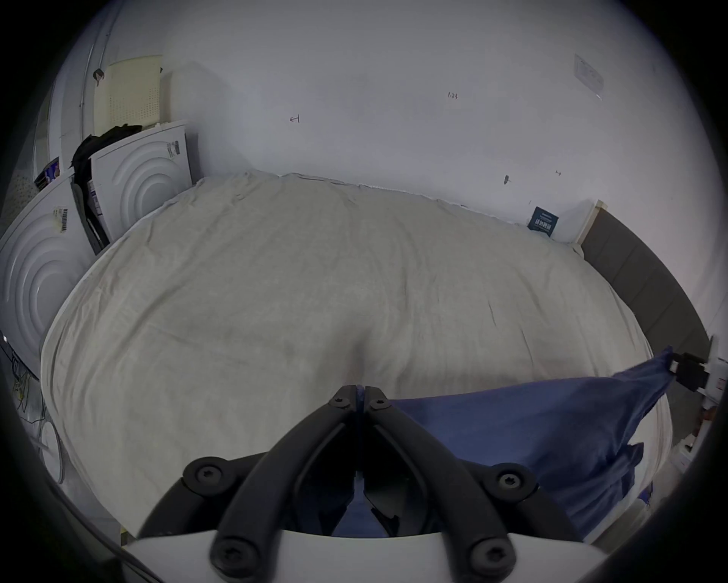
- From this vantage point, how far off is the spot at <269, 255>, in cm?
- 38.6 cm.
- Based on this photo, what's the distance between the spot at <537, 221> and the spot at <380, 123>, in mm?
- 901 mm.
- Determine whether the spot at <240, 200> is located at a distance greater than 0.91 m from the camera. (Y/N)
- N.
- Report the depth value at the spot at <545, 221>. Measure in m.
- 0.830 m.
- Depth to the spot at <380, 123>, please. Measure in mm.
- 707 mm.
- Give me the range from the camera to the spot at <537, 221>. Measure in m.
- 0.843 m.
